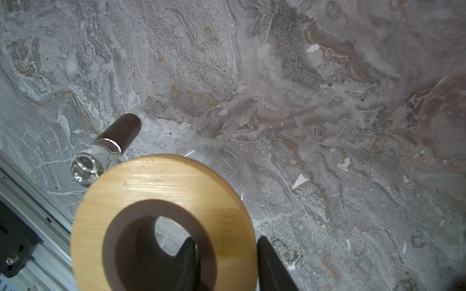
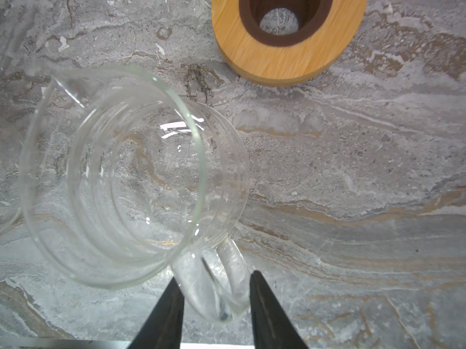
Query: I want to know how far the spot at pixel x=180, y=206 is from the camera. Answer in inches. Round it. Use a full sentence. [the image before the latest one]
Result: The depth of the spot at pixel x=180, y=206 is 3 in.
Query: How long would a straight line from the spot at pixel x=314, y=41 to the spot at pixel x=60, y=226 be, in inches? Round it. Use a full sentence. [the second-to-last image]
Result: From the spot at pixel x=314, y=41 to the spot at pixel x=60, y=226 it is 15 in.
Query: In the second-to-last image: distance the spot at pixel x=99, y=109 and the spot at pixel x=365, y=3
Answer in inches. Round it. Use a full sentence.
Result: The estimated distance from the spot at pixel x=365, y=3 to the spot at pixel x=99, y=109 is 12 in.
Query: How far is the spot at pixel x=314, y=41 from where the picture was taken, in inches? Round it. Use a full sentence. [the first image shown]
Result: The range from the camera to the spot at pixel x=314, y=41 is 7 in.
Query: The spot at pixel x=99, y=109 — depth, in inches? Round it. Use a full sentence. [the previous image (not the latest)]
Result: The camera sees the spot at pixel x=99, y=109 at a depth of 8 in.
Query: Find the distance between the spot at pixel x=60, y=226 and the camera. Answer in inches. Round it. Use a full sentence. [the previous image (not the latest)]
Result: The distance between the lens and the spot at pixel x=60, y=226 is 9 in.
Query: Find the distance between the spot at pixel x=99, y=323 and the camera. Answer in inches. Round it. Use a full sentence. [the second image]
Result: The depth of the spot at pixel x=99, y=323 is 7 in.
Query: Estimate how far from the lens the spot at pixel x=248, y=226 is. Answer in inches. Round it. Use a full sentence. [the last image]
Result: The camera is separated from the spot at pixel x=248, y=226 by 6 in.
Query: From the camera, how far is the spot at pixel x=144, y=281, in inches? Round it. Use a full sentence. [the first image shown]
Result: From the look of it, the spot at pixel x=144, y=281 is 4 in from the camera.
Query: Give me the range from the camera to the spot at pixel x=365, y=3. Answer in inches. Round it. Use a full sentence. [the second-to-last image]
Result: Looking through the camera, the spot at pixel x=365, y=3 is about 7 in away.
